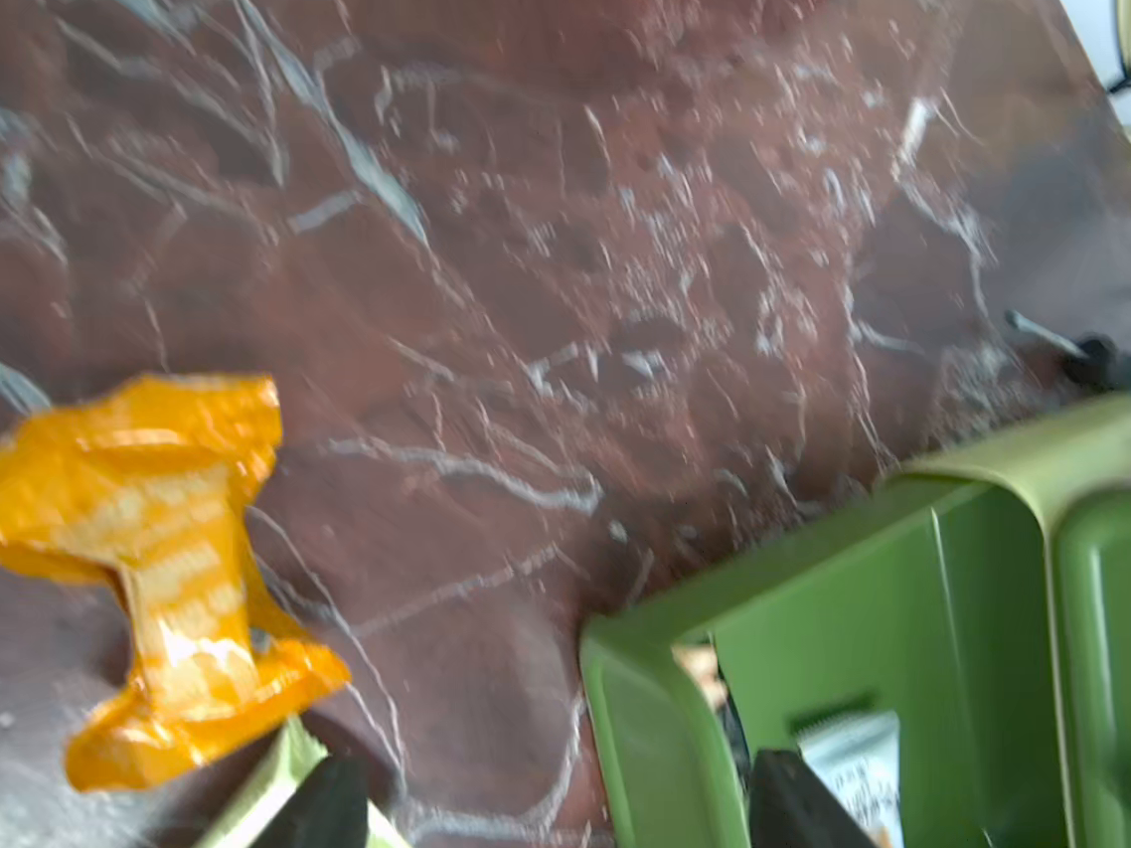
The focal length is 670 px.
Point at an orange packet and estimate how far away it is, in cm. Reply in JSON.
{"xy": [117, 485], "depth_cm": 14.8}
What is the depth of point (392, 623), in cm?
19.9
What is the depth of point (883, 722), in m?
0.273
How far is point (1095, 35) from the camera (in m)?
0.409
